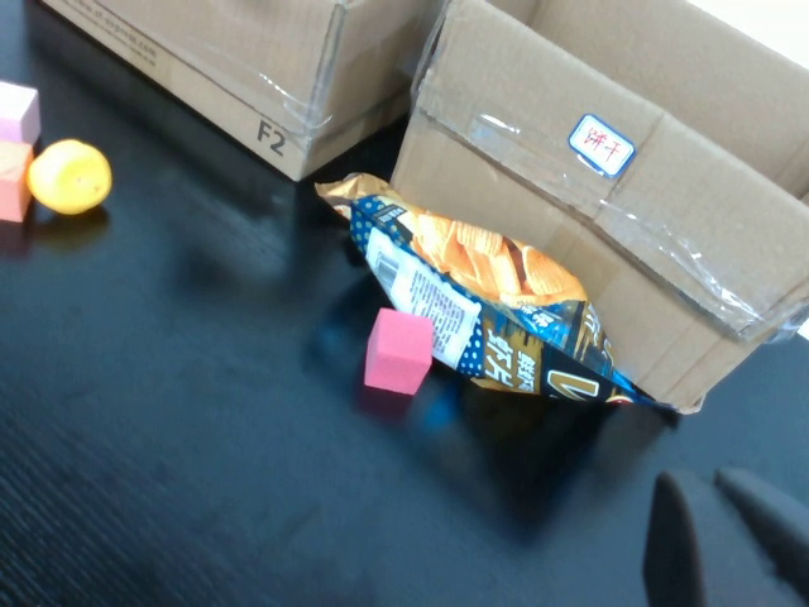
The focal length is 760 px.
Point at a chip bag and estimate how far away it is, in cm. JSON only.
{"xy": [518, 328], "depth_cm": 46.5}
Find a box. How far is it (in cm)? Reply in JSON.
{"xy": [560, 154], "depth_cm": 50.6}
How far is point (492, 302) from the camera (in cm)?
47.1
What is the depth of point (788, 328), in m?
0.49
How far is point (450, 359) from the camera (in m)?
0.52
